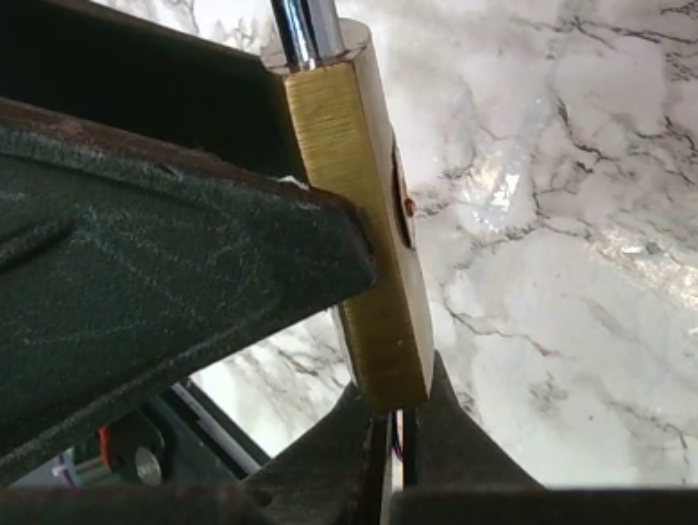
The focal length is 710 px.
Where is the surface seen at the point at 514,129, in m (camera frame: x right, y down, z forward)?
(0.062, -0.050, 0.259)

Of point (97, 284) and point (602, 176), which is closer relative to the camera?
point (97, 284)

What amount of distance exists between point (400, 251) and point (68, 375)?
0.045m

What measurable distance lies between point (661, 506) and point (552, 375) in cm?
24.3

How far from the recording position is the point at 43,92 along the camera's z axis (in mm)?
146

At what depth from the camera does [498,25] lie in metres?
0.256

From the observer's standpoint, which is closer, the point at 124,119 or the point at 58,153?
the point at 58,153

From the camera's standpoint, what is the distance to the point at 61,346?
91 millimetres

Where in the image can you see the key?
(398, 447)

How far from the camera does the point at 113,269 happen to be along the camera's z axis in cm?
8.7

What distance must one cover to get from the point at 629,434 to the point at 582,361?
0.031 m

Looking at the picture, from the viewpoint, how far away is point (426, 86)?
11.18 inches

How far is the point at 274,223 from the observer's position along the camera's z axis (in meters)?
0.086

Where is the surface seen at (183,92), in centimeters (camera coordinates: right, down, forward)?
(-3.3, -3.4, 14.6)

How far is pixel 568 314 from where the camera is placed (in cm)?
25.5

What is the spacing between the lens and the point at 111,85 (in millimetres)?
146

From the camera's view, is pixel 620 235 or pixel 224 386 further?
pixel 224 386

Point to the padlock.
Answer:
[387,316]
